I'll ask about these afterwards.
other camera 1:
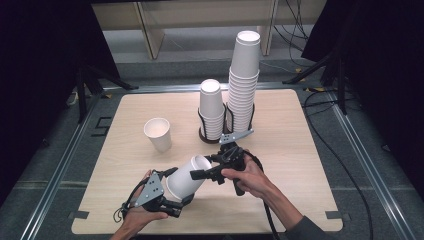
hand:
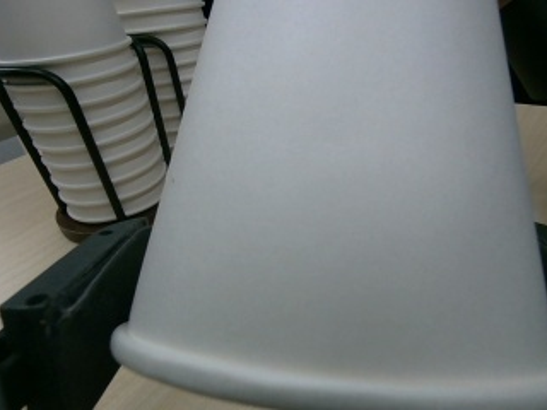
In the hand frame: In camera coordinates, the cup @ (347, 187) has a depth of 0.057 m.
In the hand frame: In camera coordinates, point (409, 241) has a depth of 0.055 m.
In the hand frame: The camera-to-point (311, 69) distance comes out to 0.061 m.
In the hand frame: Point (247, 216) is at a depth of 0.060 m.
